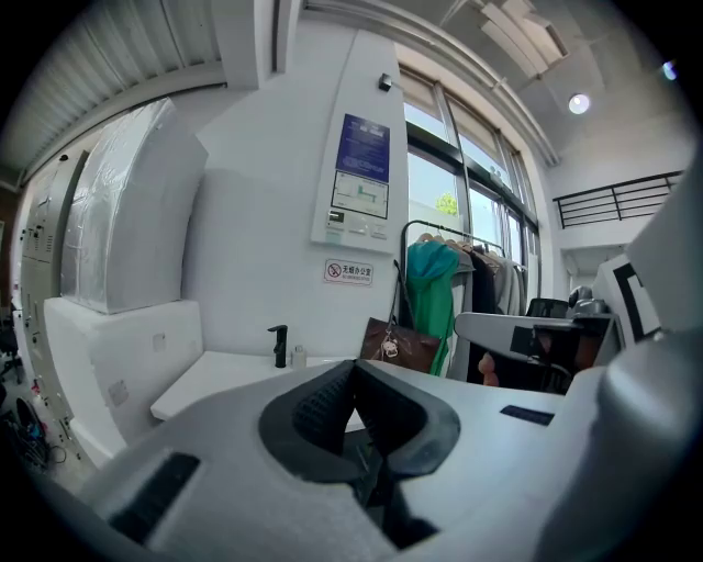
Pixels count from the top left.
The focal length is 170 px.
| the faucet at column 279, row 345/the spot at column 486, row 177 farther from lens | The spot at column 486, row 177 |
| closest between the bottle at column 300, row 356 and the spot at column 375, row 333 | The bottle at column 300, row 356 |
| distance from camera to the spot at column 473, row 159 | 158 cm |
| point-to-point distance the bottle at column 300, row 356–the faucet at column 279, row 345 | 10 cm |
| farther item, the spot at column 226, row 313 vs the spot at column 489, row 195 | The spot at column 489, row 195 |
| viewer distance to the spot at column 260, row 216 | 69 cm |
